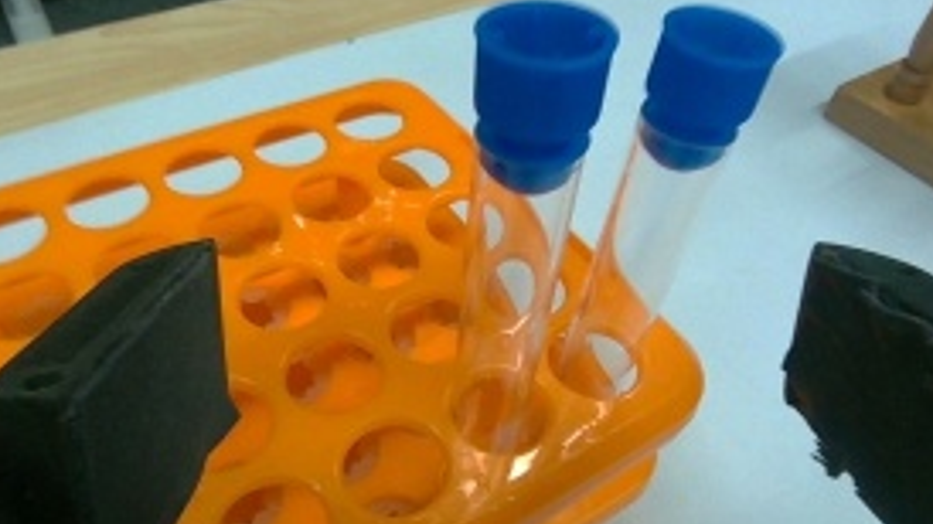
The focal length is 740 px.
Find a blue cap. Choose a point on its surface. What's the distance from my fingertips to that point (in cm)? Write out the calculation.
Where the fingertips would meet: at (502, 308), depth: about 11.4 cm
Blue cap: at (546, 42), depth: about 8.7 cm
Ahead = object depth - fingertip depth = 8.7 - 11.4 = -2.7 cm
Right of the fingertips: about 0.3 cm
Down from the fingertips: about -3.3 cm
Total distance = sqrt(ahead^2 + right^2 + down^2) = sqrt((-2.7)^2 + 0.3^2 + (-3.3)^2) = 4.3 cm
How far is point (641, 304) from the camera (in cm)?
13.2
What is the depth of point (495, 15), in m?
0.087
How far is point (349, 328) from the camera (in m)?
0.147
